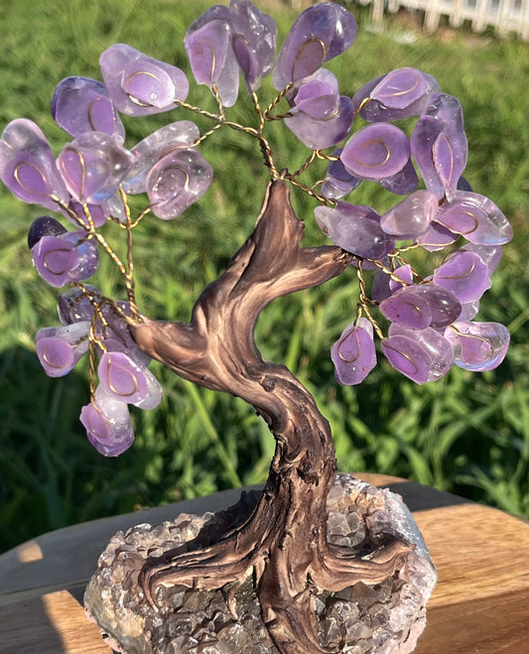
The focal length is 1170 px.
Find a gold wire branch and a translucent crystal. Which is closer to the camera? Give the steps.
Gold wire branch: at (365, 301), depth: about 30.5 cm
Translucent crystal: at (441, 145), depth: about 27.7 cm
Comparison: 27.7 < 30.5
Closer to the camera: translucent crystal
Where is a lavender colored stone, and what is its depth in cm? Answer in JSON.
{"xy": [85, 108], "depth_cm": 27.8}
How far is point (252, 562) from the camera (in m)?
0.328
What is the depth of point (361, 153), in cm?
28.1
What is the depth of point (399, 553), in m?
0.337
